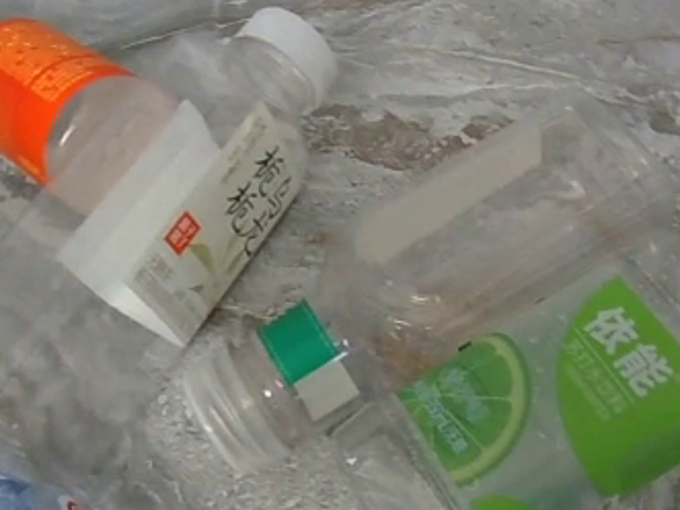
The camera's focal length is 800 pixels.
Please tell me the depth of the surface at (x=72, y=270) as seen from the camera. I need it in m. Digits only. 0.312
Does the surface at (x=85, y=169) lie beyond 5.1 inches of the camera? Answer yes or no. yes
